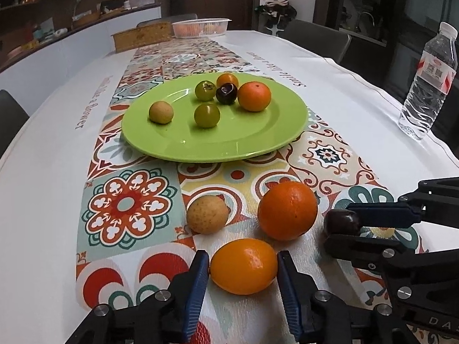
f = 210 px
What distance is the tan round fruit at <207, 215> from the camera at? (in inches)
~5.2 in
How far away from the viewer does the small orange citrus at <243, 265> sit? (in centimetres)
~10.6 cm
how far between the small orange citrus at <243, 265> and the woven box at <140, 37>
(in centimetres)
~97.3 cm
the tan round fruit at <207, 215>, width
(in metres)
~0.029 m
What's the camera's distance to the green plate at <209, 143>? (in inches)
~7.9 in
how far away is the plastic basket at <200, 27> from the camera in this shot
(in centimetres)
~63.4 cm
